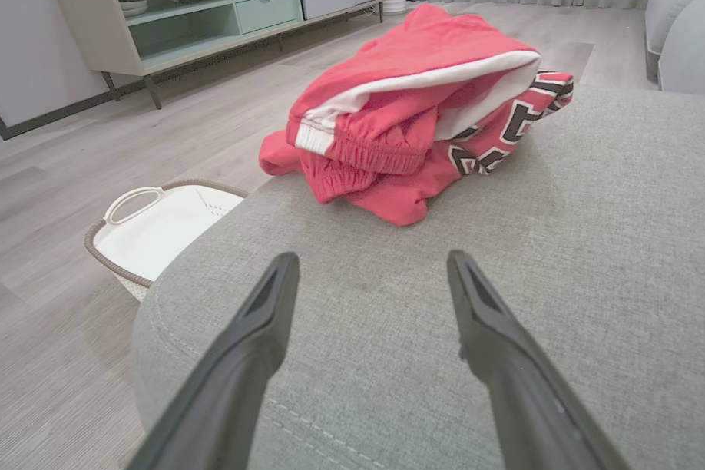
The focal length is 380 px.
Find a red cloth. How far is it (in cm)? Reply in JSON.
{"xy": [410, 119], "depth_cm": 21.0}
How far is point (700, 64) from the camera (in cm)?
79.0
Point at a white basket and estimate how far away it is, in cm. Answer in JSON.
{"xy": [137, 242], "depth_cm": 65.1}
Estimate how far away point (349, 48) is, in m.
2.163
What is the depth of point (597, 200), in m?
0.227
